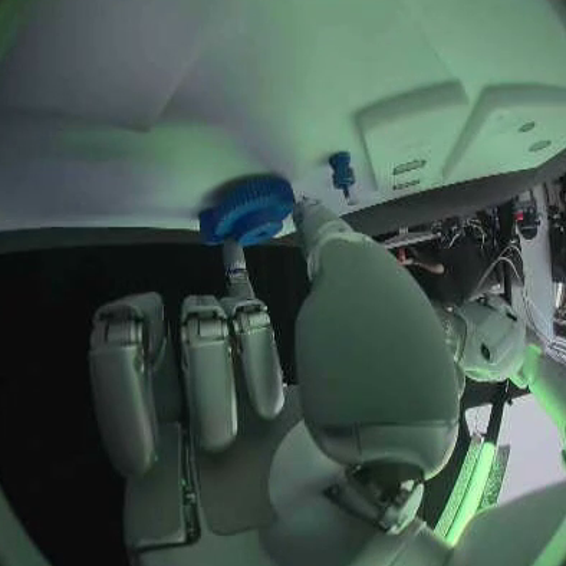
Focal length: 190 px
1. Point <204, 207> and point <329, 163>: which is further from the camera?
Point <204, 207>.
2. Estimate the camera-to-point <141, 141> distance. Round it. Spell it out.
Five centimetres.
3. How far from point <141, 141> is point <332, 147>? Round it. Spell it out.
Nine centimetres.
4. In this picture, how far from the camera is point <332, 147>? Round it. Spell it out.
Ten centimetres.
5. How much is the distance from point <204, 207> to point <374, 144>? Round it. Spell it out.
Twelve centimetres.
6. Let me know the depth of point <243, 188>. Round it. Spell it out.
Eleven centimetres.
